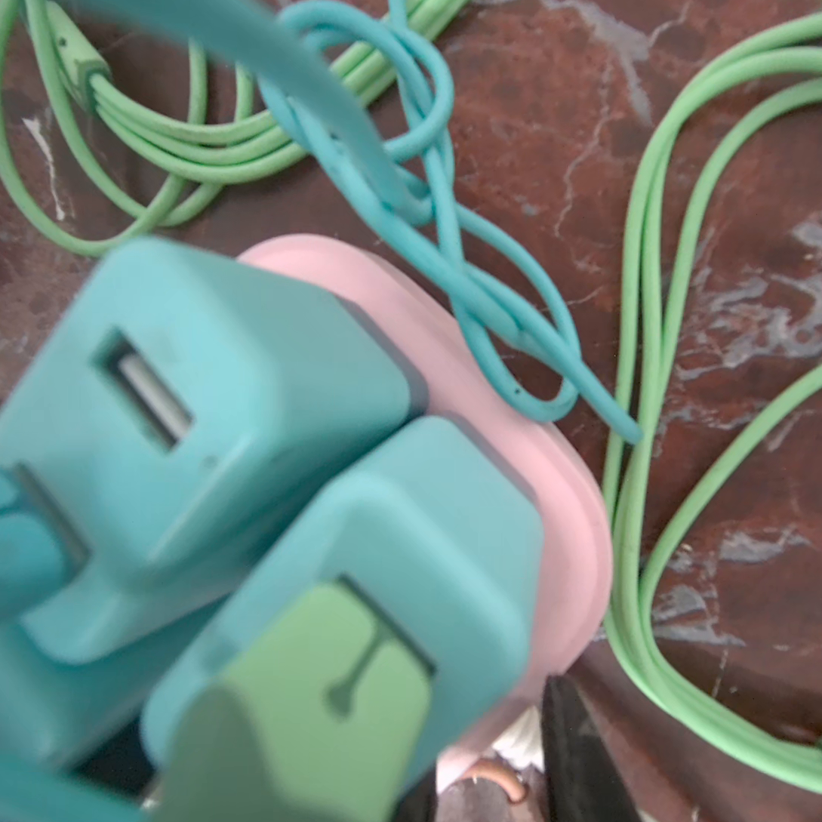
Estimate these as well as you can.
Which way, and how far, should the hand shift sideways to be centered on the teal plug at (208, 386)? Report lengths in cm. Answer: 2.6 cm left.
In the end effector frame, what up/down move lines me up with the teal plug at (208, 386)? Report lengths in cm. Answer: 6.7 cm up.
